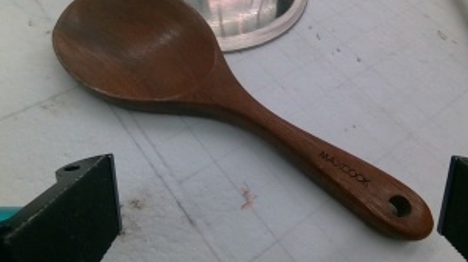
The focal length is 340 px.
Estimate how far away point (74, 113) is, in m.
0.167
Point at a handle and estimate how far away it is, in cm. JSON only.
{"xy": [371, 193], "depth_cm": 14.8}
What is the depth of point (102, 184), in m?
0.089
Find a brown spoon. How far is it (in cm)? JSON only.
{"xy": [138, 48], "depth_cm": 17.5}
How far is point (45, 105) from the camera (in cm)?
16.7
